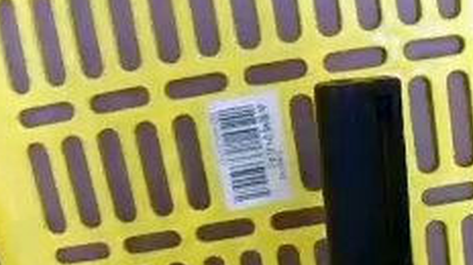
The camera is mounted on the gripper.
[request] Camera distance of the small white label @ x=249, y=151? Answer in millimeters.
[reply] Roughly 255 mm.
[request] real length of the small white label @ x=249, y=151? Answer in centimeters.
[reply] I'd guess 3.8 cm.
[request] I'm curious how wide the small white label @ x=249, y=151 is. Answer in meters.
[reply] Best guess: 0.024 m.
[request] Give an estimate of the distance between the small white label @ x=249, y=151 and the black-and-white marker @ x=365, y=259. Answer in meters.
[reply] Around 0.134 m, point to point.
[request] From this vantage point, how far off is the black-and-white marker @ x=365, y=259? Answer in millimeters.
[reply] I'd say 130 mm.
